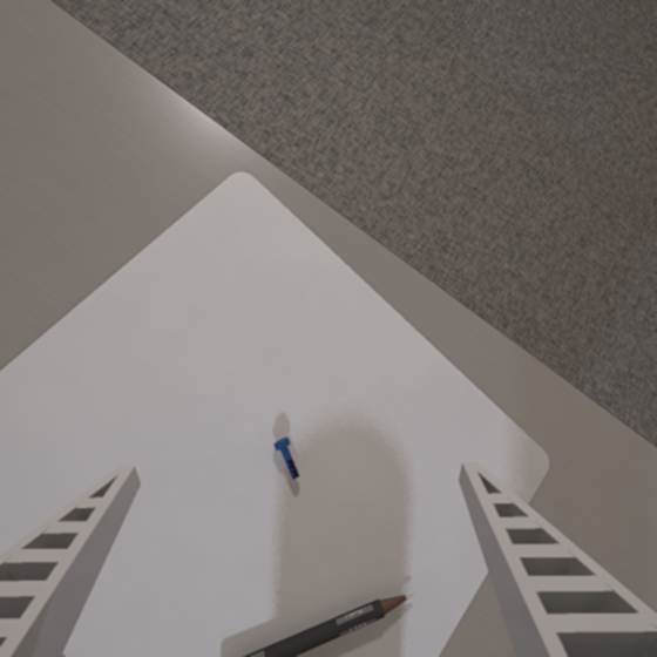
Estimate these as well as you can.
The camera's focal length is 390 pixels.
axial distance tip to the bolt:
79 mm
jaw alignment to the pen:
10 mm right, 150 mm down
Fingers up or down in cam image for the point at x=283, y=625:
down
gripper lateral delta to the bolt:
15 mm left
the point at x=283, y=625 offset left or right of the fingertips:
16 mm left
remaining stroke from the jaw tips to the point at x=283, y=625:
30 mm
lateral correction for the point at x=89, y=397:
left
